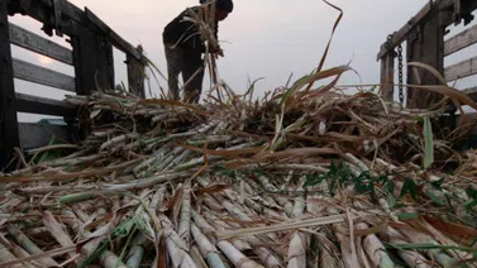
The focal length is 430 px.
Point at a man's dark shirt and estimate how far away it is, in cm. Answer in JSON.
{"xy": [186, 32], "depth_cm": 429.2}
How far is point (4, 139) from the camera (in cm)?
235.3
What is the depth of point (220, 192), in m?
1.570
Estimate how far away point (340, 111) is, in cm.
220.3
